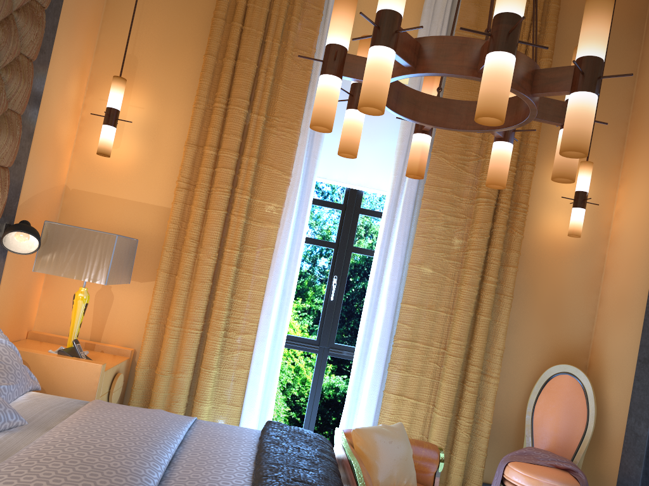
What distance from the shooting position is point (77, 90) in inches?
149

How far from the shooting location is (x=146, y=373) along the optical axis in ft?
12.2

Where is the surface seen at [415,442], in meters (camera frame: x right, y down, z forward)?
(0.51, 1.05, 3.14)

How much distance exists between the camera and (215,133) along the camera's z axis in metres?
3.76

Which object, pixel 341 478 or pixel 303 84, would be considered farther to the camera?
pixel 303 84

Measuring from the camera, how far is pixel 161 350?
12.1 ft

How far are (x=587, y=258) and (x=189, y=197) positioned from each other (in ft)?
9.50

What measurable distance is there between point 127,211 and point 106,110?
69 centimetres

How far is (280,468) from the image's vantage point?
2.27 metres

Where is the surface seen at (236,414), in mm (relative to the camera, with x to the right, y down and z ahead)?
(-595, 1079, 3783)

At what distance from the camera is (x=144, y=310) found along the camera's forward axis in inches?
153

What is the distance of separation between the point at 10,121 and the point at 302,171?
1.75 meters

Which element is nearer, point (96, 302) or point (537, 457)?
point (537, 457)

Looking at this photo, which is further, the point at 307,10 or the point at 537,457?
the point at 307,10

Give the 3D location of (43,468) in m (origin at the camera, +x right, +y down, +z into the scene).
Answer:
(-0.94, 0.72, 1.88)

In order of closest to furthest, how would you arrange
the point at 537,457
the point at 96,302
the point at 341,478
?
1. the point at 341,478
2. the point at 537,457
3. the point at 96,302

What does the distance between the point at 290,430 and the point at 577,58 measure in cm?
215

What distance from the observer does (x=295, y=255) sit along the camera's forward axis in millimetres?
3893

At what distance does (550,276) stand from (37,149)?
3.55 m

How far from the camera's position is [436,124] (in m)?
2.44

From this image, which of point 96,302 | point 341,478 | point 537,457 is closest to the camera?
point 341,478

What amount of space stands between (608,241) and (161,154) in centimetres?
331

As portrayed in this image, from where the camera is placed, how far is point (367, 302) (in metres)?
3.93
